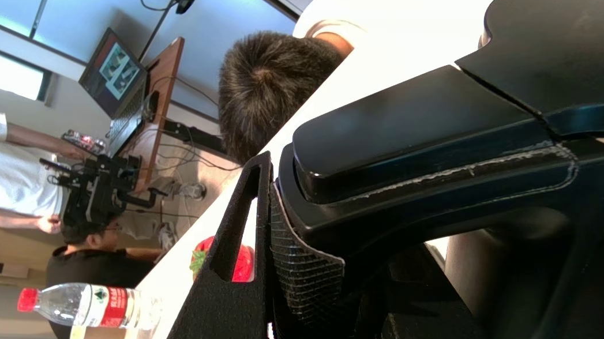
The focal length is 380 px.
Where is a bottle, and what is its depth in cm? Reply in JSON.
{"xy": [71, 303], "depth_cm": 56.9}
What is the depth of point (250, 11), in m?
1.549
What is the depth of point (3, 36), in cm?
138.6
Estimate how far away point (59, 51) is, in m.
1.476
